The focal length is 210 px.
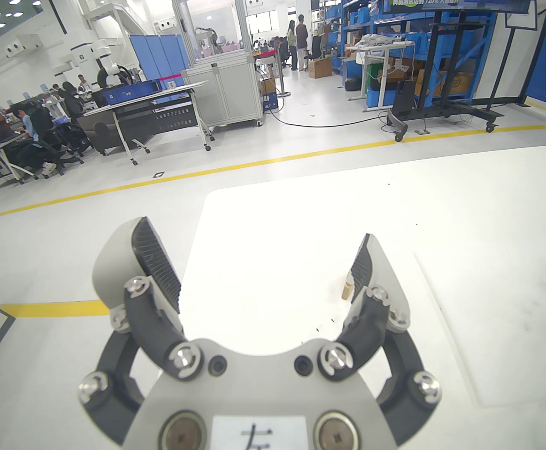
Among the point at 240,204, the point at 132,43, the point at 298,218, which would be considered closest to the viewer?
the point at 298,218

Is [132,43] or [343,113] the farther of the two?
[132,43]

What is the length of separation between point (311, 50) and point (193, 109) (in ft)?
15.879

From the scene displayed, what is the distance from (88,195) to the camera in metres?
2.289

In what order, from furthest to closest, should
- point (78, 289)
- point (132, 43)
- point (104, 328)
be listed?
point (132, 43), point (78, 289), point (104, 328)

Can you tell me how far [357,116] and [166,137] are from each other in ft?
9.466

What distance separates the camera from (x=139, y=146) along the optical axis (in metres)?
3.204

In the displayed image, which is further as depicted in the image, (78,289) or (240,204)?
(78,289)

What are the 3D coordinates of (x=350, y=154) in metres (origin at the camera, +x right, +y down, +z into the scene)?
(0.821, -0.688, 1.946)

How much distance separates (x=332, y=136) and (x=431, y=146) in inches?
37.62

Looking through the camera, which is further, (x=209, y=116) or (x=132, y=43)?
(x=132, y=43)

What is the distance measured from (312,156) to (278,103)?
216.6 centimetres

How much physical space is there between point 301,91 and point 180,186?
3366 millimetres

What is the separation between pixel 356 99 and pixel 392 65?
71.7 cm

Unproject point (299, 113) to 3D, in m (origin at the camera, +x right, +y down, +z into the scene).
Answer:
(0.509, -1.683, 3.019)

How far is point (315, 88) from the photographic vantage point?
3.924m

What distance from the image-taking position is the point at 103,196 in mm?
2191

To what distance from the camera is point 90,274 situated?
4.545 ft

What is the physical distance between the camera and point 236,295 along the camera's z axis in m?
0.306

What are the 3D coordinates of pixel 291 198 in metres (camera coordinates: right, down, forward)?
(0.058, -0.059, 0.445)

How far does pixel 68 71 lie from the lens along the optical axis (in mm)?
2898

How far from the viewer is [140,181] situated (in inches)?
90.26

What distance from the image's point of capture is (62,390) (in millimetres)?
868
